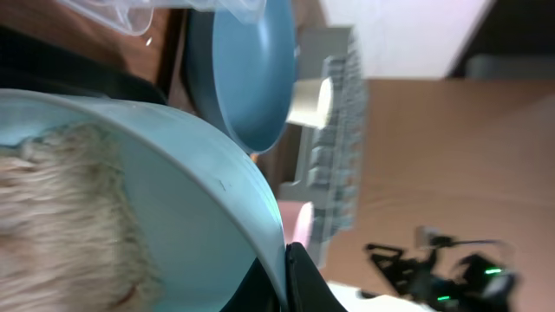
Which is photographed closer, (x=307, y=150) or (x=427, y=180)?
(x=307, y=150)

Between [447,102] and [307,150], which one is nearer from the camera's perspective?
[307,150]

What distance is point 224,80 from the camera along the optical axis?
12.63 inches

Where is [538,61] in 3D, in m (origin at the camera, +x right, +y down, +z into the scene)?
(0.808, -0.296, 0.872)

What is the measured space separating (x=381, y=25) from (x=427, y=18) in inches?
4.35

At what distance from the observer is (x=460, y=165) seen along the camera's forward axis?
3.228 ft

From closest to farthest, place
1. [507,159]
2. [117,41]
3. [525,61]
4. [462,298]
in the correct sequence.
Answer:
[117,41] < [462,298] < [525,61] < [507,159]

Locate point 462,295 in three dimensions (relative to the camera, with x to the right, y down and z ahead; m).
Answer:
(0.308, 0.233, 0.469)

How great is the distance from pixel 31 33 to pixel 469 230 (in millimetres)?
1179

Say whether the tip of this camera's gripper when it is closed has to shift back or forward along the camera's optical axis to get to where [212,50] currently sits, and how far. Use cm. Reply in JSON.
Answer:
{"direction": "forward", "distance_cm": 12.3}

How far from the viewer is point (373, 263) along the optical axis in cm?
48.6

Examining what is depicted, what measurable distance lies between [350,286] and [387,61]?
83.4cm

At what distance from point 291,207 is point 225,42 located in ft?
0.738

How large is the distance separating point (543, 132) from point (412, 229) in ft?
1.729

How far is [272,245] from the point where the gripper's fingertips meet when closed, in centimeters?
2.1

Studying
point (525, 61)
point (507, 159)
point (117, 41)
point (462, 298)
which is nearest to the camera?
point (117, 41)

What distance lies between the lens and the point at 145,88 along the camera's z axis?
18.0cm

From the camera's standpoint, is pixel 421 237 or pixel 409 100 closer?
pixel 421 237

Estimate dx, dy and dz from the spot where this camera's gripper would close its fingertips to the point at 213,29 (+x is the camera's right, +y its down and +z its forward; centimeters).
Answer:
(-5.0, -13.2, 12.0)

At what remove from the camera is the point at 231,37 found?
1.066ft

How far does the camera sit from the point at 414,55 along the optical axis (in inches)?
35.73

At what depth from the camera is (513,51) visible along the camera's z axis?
828mm

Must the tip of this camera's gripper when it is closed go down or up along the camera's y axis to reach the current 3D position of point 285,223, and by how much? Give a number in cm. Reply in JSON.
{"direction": "down", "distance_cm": 5.4}

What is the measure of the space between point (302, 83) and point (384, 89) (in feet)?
2.502

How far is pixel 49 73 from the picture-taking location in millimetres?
152

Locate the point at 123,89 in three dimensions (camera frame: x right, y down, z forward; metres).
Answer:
(-0.101, -0.043, 0.181)

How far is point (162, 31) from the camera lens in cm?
23.3
